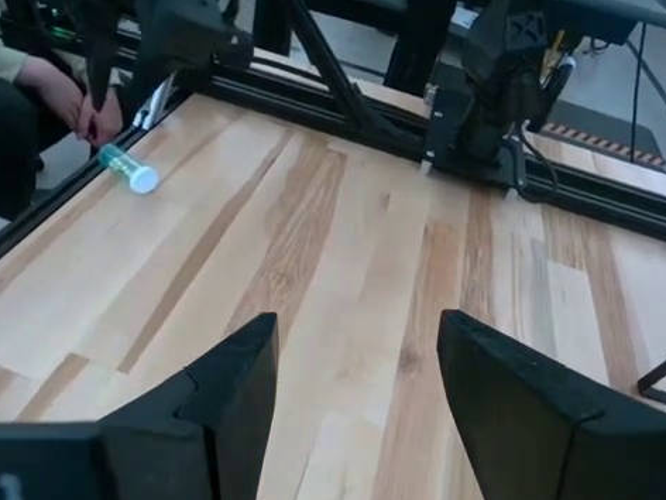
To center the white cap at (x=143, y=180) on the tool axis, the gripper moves 180 mm left and 34 mm down.
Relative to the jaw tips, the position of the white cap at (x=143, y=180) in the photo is higher.
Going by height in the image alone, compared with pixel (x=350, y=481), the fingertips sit higher.
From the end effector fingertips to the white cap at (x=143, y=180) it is 387 mm.
